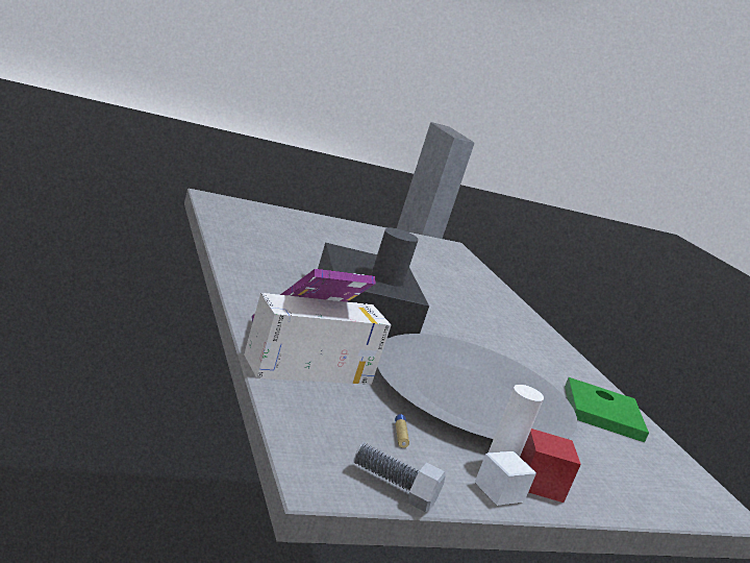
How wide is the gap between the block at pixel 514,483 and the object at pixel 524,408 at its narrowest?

approx. 8 millimetres

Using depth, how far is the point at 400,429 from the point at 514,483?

approx. 118 millimetres

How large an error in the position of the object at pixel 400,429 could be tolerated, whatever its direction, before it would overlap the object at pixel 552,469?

approx. 107 millimetres

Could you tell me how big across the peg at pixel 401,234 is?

approx. 43 millimetres

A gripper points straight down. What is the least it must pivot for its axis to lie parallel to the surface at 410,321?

approx. 0 degrees

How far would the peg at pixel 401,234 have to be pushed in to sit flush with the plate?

approx. 60 millimetres

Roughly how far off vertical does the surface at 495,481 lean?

approx. 0 degrees

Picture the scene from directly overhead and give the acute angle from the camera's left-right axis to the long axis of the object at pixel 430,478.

approx. 24 degrees

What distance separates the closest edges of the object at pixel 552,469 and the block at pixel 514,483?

approx. 10 millimetres

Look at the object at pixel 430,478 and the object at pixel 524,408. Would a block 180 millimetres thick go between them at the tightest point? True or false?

false

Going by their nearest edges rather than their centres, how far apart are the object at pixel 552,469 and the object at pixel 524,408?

approx. 3 millimetres

